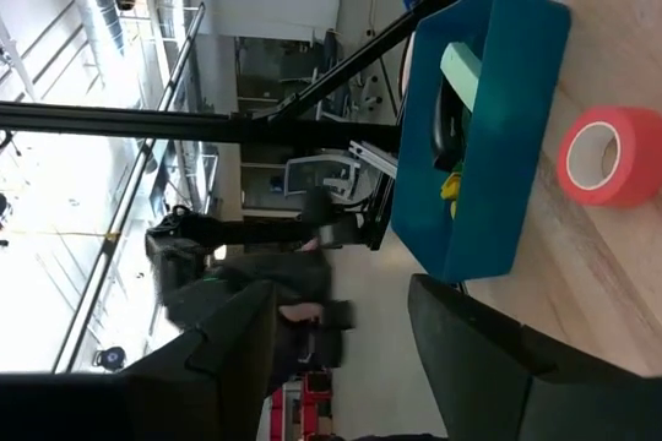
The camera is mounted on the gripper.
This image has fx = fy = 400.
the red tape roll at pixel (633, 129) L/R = right
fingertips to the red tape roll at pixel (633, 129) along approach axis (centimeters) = 13.3
